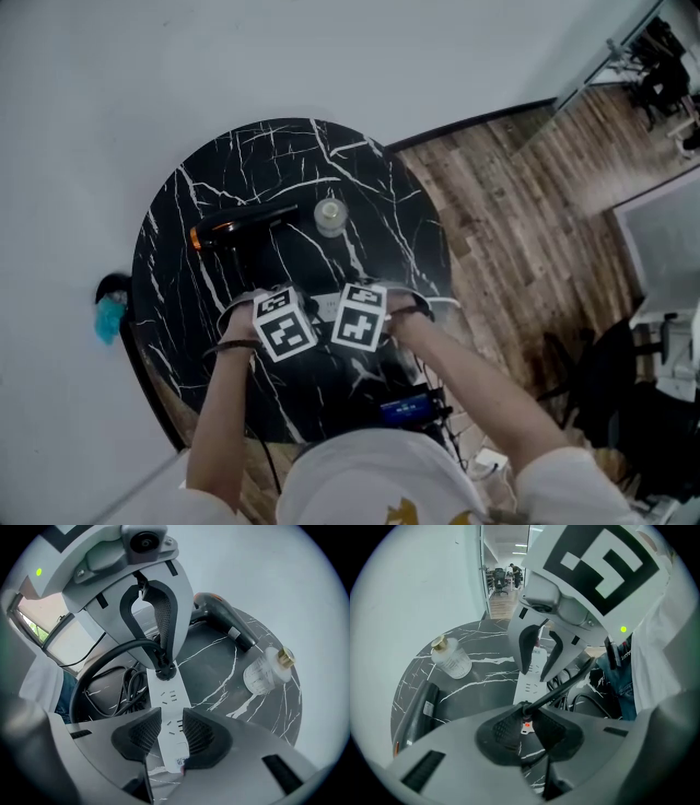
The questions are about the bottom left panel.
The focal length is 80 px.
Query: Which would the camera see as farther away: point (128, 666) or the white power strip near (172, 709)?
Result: point (128, 666)
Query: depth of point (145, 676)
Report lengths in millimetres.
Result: approximately 169 millimetres
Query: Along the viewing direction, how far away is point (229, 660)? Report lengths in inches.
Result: approximately 6.8 inches
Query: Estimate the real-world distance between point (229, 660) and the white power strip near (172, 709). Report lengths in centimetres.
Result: approximately 16.5 centimetres
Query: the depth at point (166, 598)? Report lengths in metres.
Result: approximately 0.082 metres
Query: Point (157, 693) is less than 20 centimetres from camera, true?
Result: yep
